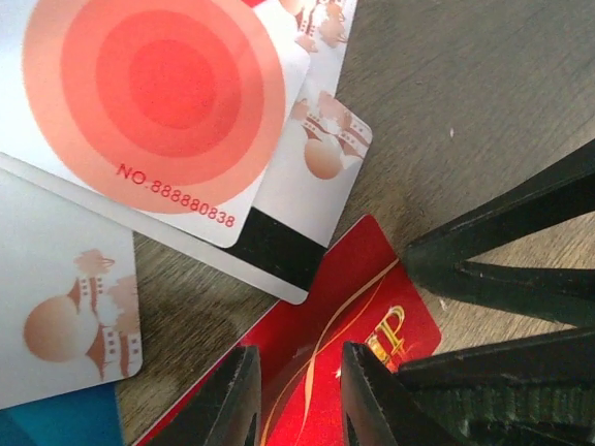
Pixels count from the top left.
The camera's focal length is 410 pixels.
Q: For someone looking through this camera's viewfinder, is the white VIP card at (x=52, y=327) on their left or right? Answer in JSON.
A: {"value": "left"}
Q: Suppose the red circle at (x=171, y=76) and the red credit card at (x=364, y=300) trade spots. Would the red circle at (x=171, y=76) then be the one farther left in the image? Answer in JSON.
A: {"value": "no"}
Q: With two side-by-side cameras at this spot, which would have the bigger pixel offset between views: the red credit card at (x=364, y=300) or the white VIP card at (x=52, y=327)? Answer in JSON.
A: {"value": "the white VIP card"}
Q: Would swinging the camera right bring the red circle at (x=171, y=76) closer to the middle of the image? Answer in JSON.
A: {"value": "no"}
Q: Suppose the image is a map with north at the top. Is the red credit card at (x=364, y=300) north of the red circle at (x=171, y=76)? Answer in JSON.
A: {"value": "no"}
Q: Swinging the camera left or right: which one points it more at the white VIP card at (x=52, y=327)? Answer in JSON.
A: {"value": "left"}
